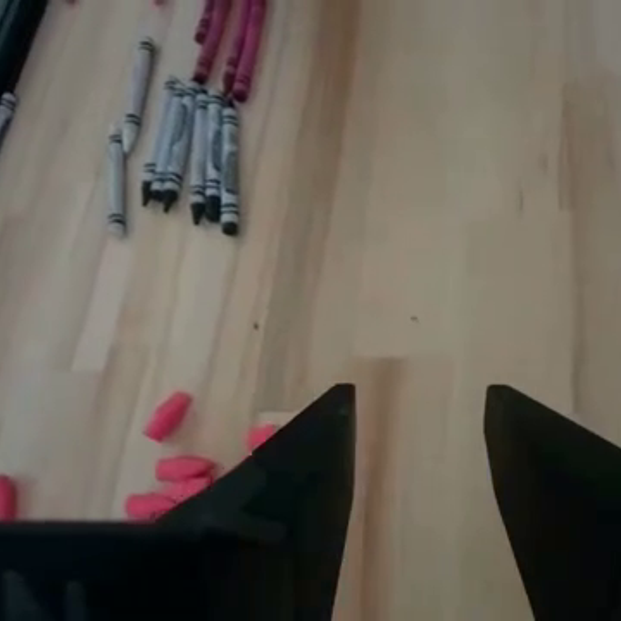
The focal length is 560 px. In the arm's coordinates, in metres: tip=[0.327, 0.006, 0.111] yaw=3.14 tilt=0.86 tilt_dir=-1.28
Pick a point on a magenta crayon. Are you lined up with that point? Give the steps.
Magenta crayon: pixel (247, 52)
Spot straight below the gripper: (506, 497)
Gap right in the image ≈ -0.123 m
Gap up in the image ≈ 0.258 m
Image right, in the arm's axes = (cos(yaw), sin(yaw)) = (cos(3.14), sin(3.14)) = (-1.000, 0.002)
Image up, in the arm's axes = (-sin(yaw), cos(yaw)) = (-0.002, -1.000)
Move = gap right × image right + gap up × image up = -0.123 × (-1.000, 0.002) + 0.258 × (-0.002, -1.000) = (0.122, -0.258) m
New position = tip + move = (0.327, 0.006) + (0.122, -0.258) = (0.449, -0.252) m
Distance to move = √(0.122² + (-0.258)²) = 0.285 m
Lined up (within 0.02 m)? 0.285 ≥ 0.02, so no
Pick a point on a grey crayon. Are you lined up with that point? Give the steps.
Grey crayon: pixel (2, 119)
Spot straight below the gripper: (506, 497)
Gap right in the image ≈ -0.321 m
Gap up in the image ≈ 0.268 m
Image right, in the arm's axes = (cos(yaw), sin(yaw)) = (cos(3.14), sin(3.14)) = (-1.000, 0.002)
Image up, in the arm's axes = (-sin(yaw), cos(yaw)) = (-0.002, -1.000)
Move = gap right × image right + gap up × image up = -0.321 × (-1.000, 0.002) + 0.268 × (-0.002, -1.000) = (0.320, -0.269) m
New position = tip + move = (0.327, 0.006) + (0.320, -0.269) = (0.647, -0.263) m
Distance to move = √(0.320² + (-0.269)²) = 0.418 m
Lined up (within 0.02 m)? 0.418 ≥ 0.02, so no
